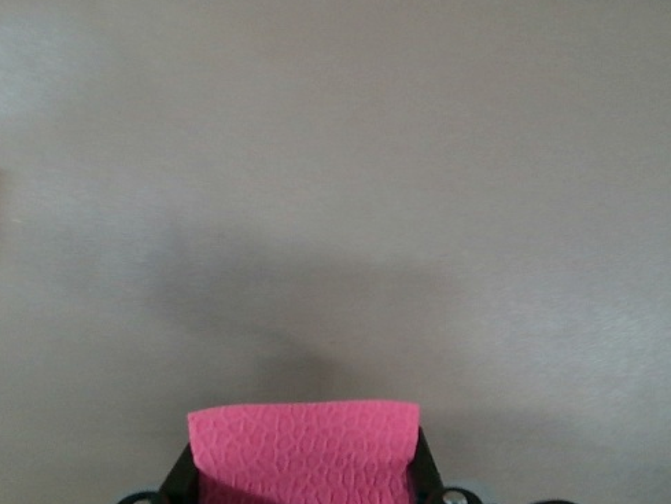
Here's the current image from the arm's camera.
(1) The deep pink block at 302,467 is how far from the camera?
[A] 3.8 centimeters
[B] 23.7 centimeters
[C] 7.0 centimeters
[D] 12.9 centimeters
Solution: D
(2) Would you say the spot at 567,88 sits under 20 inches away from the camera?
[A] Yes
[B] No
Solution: A
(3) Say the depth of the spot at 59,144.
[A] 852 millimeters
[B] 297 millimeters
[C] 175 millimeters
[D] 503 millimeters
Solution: B
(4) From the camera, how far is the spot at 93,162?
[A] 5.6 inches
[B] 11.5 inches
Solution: B
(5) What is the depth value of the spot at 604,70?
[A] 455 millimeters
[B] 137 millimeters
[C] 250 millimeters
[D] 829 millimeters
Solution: C
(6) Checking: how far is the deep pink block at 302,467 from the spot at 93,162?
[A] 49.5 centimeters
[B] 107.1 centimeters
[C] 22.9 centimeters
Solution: C
